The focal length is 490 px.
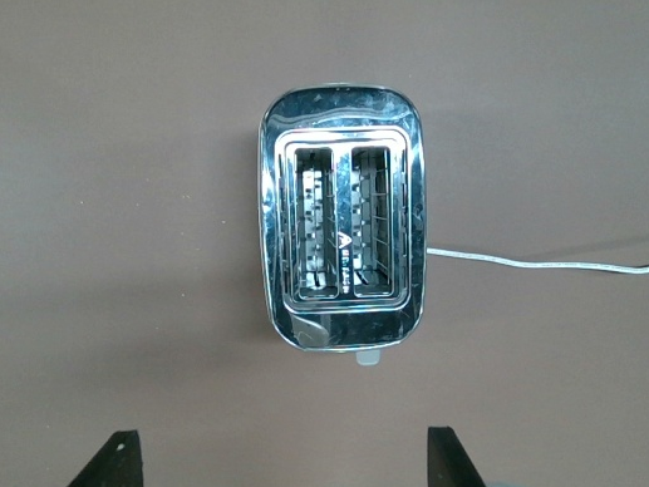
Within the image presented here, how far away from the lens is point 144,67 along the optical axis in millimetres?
600

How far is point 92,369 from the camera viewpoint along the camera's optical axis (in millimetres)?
628

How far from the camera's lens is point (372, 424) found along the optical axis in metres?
0.66

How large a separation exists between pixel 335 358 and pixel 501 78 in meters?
0.42

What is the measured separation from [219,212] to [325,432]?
1.079ft

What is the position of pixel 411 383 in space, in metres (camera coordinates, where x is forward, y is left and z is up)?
(0.653, -0.117, -0.190)

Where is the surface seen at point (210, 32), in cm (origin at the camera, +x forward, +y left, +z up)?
(59.9, 14.0, 25.9)

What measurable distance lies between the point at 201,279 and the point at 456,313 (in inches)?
13.33

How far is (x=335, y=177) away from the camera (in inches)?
17.72

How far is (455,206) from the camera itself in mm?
632

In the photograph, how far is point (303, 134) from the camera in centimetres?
43.9

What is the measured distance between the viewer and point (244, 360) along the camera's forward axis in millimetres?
639

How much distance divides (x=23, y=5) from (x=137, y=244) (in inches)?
12.44

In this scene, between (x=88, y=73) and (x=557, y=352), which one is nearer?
(x=88, y=73)

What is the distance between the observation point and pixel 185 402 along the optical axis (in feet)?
2.10

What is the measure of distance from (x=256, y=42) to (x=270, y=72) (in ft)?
0.13

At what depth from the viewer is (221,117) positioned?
0.61m

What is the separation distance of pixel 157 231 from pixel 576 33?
0.58 m

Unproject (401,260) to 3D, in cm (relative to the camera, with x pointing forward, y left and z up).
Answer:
(46.0, -7.2, -1.6)
